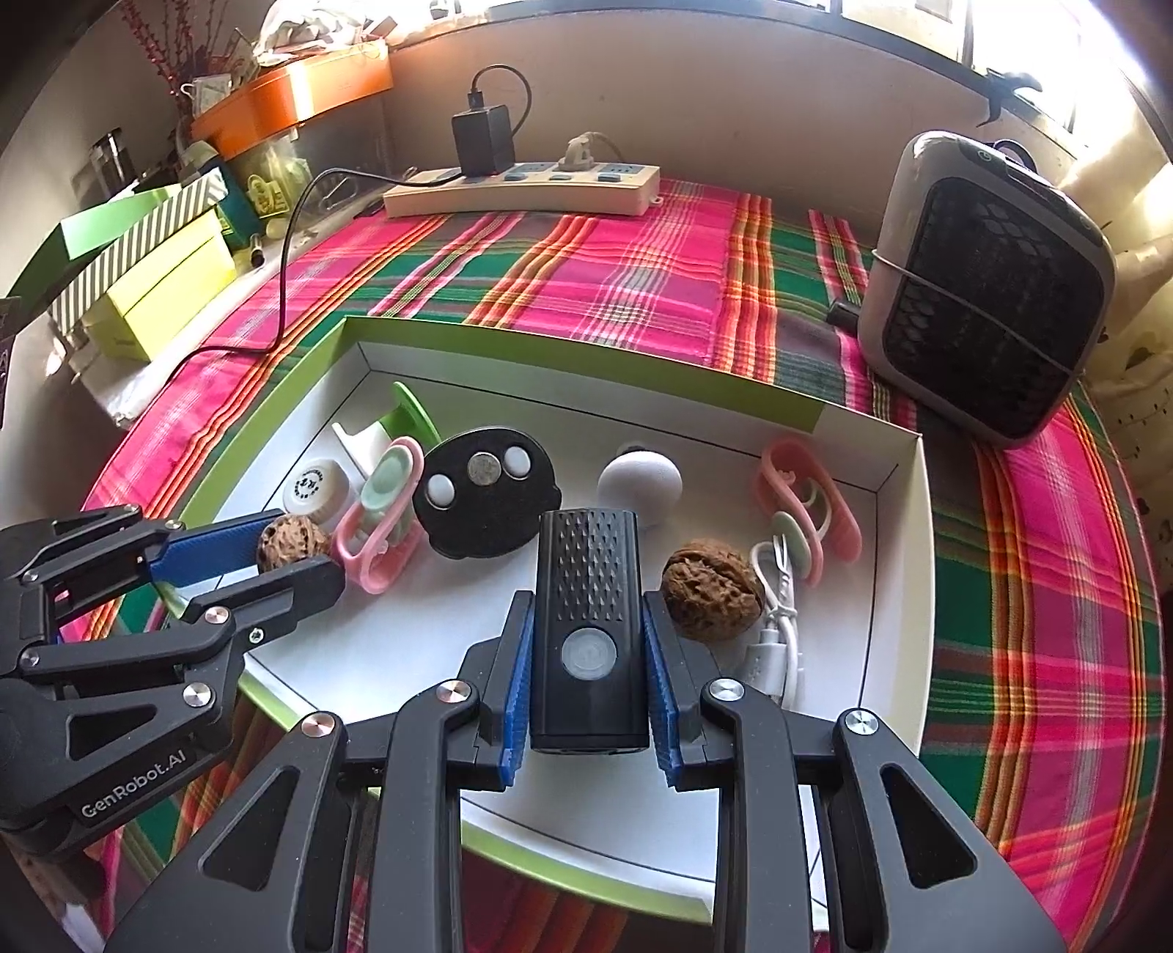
- width (the black bike light): 2.5 centimetres
- the black bike light distance to camera: 10.3 centimetres
